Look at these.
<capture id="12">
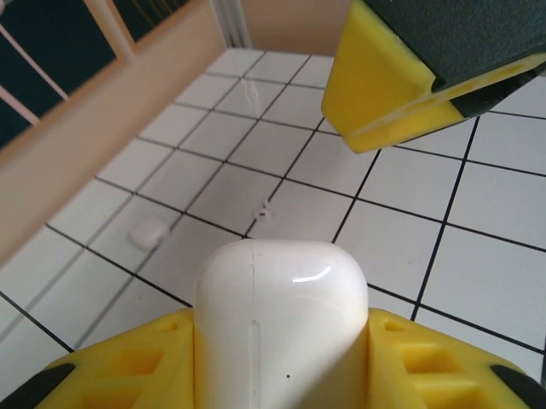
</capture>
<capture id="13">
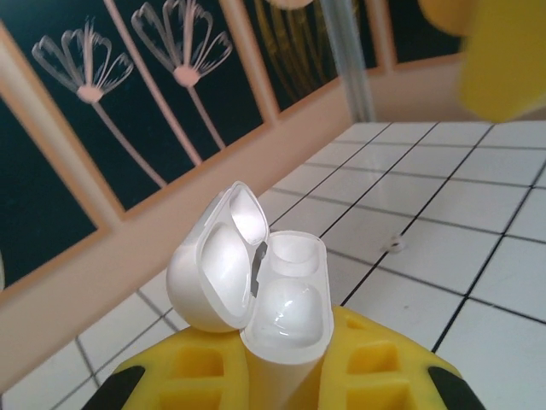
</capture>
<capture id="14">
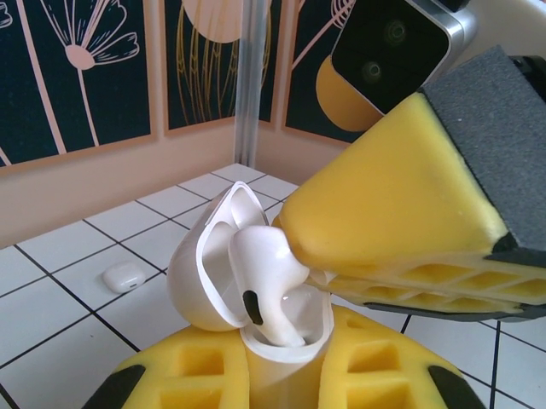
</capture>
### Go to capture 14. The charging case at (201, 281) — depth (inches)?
2.5

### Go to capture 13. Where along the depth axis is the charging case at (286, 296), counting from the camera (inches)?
3.4

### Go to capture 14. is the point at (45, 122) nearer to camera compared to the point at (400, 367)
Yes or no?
No

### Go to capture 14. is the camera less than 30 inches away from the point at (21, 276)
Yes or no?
Yes

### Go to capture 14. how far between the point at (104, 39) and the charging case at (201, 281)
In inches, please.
22.2

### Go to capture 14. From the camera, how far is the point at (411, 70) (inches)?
5.0

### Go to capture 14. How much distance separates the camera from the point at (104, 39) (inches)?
19.8

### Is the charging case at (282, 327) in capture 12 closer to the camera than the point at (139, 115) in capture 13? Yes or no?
Yes

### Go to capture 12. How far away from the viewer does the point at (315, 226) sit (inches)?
15.5

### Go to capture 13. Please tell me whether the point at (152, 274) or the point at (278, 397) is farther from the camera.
point at (152, 274)

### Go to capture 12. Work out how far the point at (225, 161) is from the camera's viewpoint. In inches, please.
19.6

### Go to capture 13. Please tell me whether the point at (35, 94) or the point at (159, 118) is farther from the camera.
point at (159, 118)

